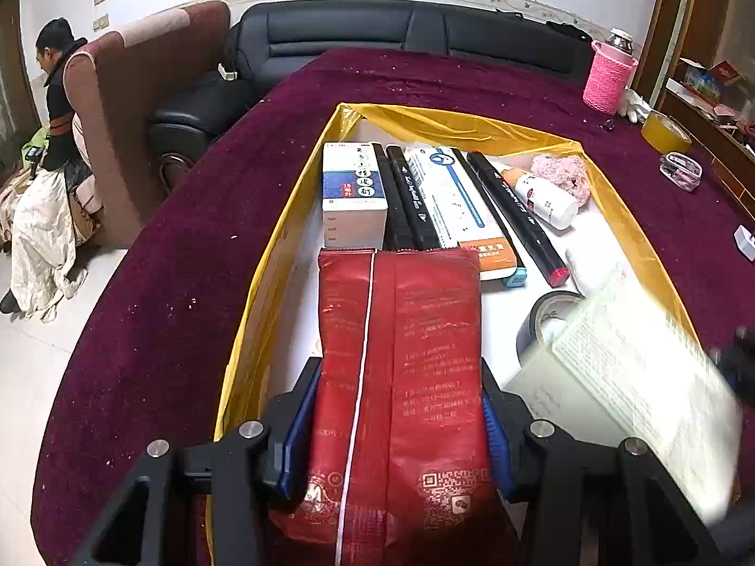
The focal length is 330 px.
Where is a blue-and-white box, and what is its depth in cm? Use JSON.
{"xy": [354, 198], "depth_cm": 16.8}
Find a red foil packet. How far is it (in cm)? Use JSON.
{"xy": [399, 524], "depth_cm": 7.3}
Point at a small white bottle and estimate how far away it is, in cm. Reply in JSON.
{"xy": [545, 200], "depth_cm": 21.2}
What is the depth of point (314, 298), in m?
0.167
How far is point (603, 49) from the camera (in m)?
0.417
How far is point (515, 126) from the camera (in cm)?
25.2
